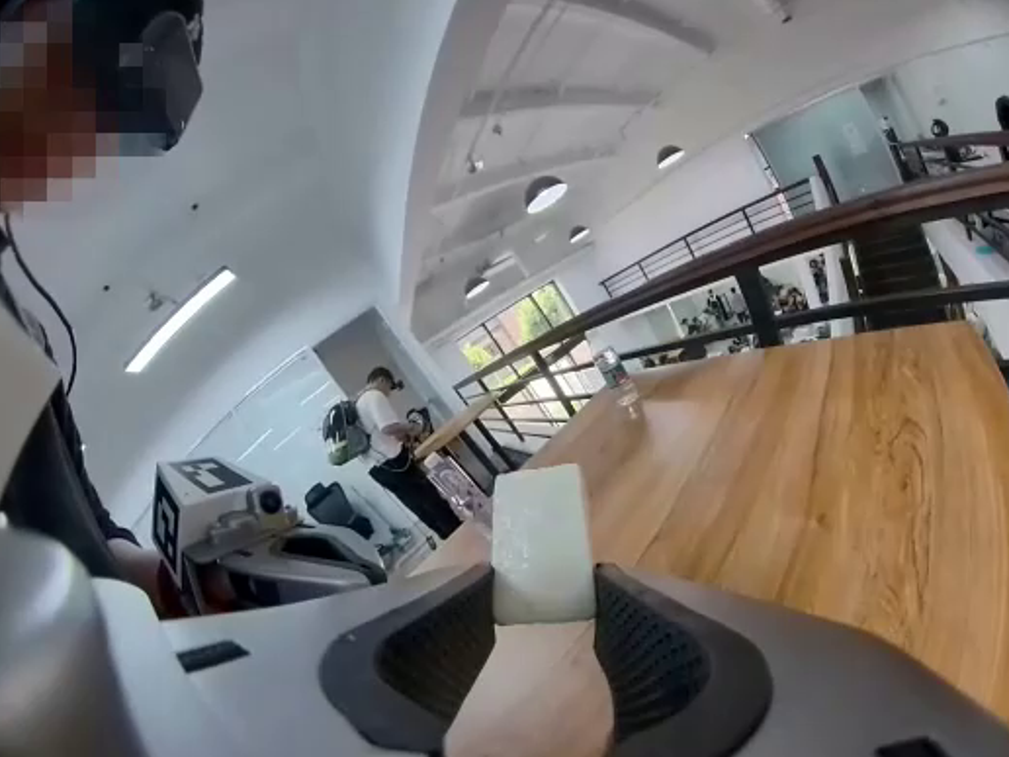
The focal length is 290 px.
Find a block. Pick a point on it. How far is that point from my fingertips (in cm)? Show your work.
Where the fingertips would meet: at (527, 561), depth ≈ 10.7 cm
Block: at (540, 521), depth ≈ 10.6 cm
Forward = object depth - fingertip depth = 10.6 - 10.7 = -0.1 cm
Right of the fingertips ≈ 0.5 cm
Down from the fingertips ≈ -1.7 cm
Distance = √(forward² + right² + down²) = √((-0.1)² + 0.5² + (-1.7)²) = 1.8 cm
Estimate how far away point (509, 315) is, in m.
5.840
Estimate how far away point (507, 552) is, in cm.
10.2
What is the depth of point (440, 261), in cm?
454.6
